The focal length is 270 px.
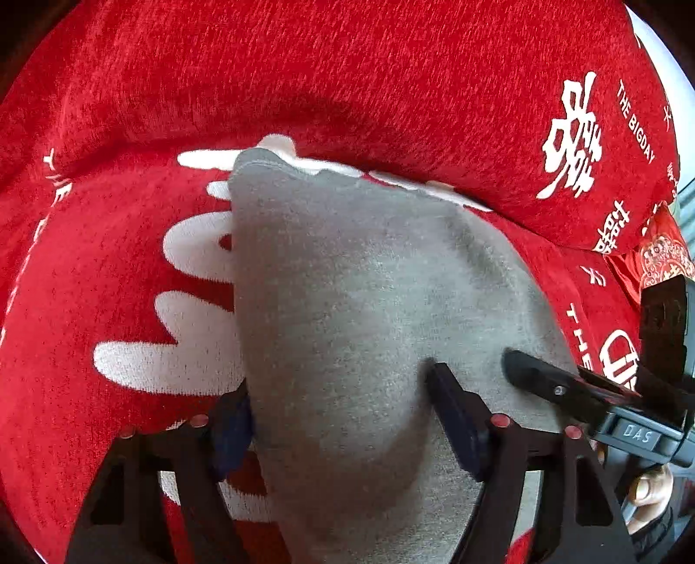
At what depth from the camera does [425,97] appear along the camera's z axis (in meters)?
0.147

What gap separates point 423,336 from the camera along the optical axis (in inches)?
4.85

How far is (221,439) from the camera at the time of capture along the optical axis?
0.066 meters

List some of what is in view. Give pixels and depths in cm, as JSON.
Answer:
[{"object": "red blanket", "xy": [304, 78], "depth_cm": 12.6}, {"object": "small grey garment", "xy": [356, 295], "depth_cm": 11.8}]

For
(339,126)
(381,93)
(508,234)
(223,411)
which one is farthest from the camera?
(508,234)

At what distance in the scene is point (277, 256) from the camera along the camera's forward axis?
0.384 feet

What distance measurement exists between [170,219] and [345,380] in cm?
16.3

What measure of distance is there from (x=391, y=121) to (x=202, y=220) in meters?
0.150

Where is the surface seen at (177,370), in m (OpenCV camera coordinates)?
(-0.085, 0.036, 0.109)

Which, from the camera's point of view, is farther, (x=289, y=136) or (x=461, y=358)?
(x=289, y=136)

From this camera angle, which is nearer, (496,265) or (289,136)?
(496,265)

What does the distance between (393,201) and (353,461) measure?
16.0 cm

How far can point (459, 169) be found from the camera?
8.26 inches

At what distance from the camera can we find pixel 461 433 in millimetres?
76

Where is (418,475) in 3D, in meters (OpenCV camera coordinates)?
(0.028, 0.073, 0.089)

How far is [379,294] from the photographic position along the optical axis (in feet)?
0.405

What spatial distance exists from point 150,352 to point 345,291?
0.347 ft

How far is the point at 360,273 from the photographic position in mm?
125
